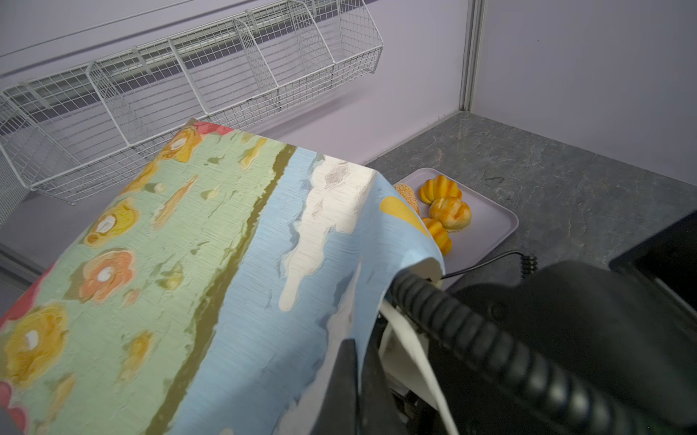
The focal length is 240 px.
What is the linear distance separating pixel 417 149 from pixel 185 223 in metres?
0.679

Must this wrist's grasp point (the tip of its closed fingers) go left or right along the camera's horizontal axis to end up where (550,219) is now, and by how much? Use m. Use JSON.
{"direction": "right", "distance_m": 0.393}

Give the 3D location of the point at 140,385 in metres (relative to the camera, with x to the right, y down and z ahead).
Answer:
(-0.105, 0.079, 0.121)

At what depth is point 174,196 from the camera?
181mm

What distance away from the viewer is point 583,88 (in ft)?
1.891

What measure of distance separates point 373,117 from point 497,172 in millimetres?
362

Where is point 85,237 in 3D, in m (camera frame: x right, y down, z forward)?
(-0.187, 0.015, 0.171)

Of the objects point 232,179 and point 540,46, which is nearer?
point 232,179

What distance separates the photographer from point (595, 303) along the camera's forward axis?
0.065 metres

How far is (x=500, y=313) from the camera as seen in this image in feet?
0.277

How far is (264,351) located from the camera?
0.401ft

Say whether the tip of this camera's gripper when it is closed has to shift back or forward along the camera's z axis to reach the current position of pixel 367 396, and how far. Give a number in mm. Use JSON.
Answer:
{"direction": "back", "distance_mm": 28}

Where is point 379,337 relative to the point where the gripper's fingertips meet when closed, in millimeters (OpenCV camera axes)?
(16, 14, 44)

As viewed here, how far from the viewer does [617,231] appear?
442mm

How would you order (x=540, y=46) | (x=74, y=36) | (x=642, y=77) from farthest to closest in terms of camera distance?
(x=540, y=46), (x=642, y=77), (x=74, y=36)

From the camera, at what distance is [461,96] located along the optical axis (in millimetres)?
871

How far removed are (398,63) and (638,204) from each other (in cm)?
60.4

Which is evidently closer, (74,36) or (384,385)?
(384,385)

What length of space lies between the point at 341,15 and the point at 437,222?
46.1 centimetres

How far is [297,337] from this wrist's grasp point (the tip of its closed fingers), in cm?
4.0

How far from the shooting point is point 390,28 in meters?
0.618

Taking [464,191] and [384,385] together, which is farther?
[464,191]

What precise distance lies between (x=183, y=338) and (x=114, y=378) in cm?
3.5

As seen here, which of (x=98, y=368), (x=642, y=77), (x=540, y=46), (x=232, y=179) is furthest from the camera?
(x=540, y=46)

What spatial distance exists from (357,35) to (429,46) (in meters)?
0.266

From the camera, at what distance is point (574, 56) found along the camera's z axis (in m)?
0.572

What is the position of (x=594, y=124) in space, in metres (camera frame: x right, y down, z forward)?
(0.574, -0.201, 0.579)
